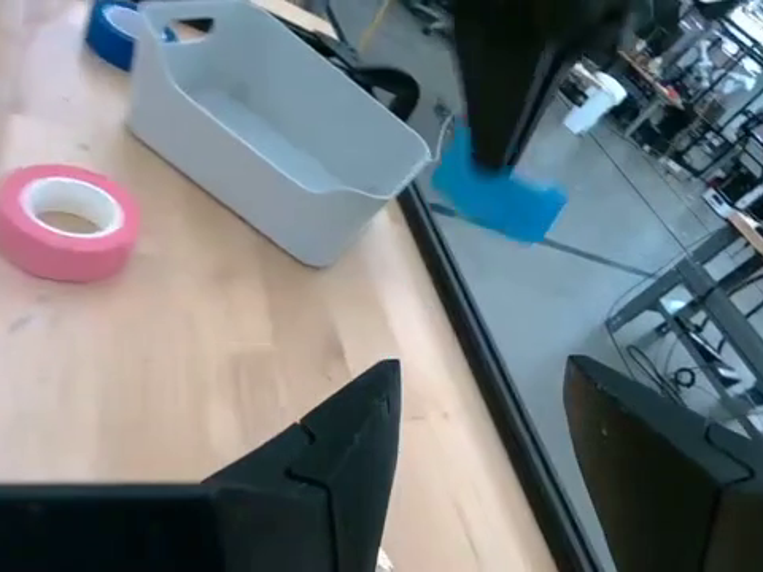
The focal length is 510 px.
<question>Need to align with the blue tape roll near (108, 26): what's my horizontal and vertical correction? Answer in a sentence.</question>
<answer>You point straight at the blue tape roll near (108, 26) after moving 252mm to the left and 106mm up.</answer>
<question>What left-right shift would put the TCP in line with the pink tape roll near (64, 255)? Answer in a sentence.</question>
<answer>The left/right displacement of the pink tape roll near (64, 255) relative to the tool tip is 191mm to the left.</answer>
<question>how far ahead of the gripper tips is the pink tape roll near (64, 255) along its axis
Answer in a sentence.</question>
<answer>The approach depth from the fingertips to the pink tape roll near (64, 255) is about 142mm.</answer>
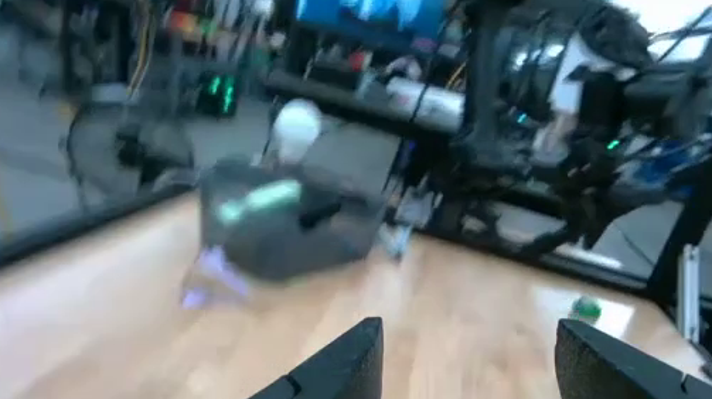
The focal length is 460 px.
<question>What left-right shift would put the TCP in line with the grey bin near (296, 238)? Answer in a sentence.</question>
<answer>The left/right displacement of the grey bin near (296, 238) relative to the tool tip is 141mm to the left.</answer>
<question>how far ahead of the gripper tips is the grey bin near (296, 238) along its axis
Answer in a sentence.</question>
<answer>The approach depth from the fingertips to the grey bin near (296, 238) is about 347mm.</answer>
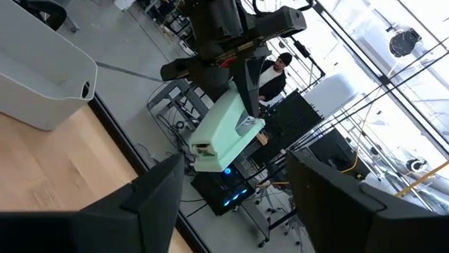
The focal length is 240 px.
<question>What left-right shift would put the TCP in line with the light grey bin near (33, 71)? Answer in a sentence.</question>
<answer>The left/right displacement of the light grey bin near (33, 71) relative to the tool tip is 314mm to the left.</answer>
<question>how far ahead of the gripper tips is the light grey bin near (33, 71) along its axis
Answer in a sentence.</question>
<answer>The approach depth from the fingertips to the light grey bin near (33, 71) is about 311mm.</answer>
